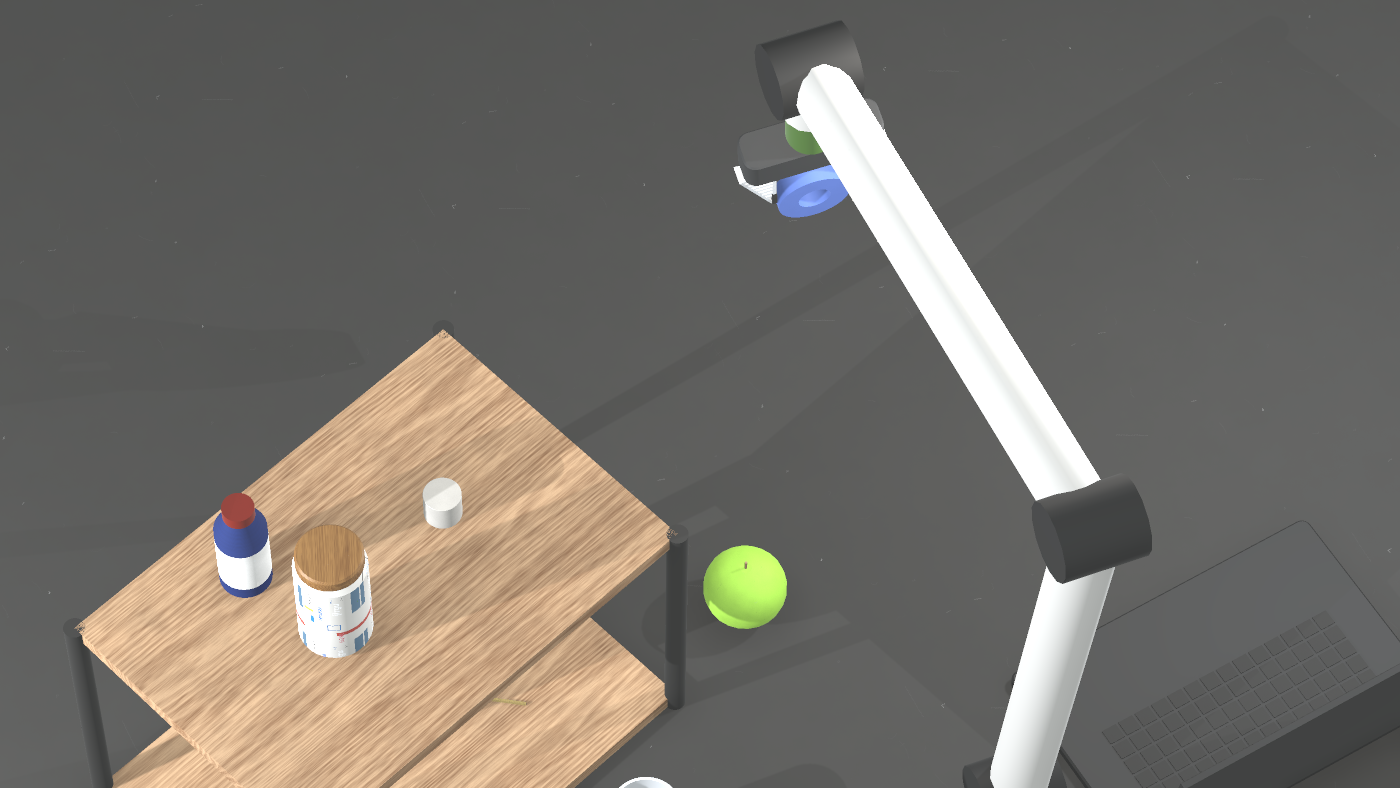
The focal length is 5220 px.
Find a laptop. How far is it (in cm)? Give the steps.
Position in the image: (1237, 676)
Edges: (1074, 771), (1376, 610)
Size in the image = √((1376 - 1074)² + (771 - 610)²) = 342 px
True size ≈ 35.1 cm
Depth = focal length · true size / size in the image = 5220 · 35.1 / 342 = 535.7 cm
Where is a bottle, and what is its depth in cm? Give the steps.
Position in the image: (242, 547)
Edges: (215, 548), (268, 542)
Size in the image = √((268 - 215)² + (548 - 542)²) = 53 px
True size ≈ 4.8 cm
Depth = focal length · true size / size in the image = 5220 · 4.8 / 53 = 472.8 cm
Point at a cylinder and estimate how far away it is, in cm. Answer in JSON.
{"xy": [442, 503], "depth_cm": 477.2}
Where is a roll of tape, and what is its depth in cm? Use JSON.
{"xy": [809, 192], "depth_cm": 495.0}
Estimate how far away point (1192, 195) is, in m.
5.387
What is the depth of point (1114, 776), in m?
5.013
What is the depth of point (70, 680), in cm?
506.9
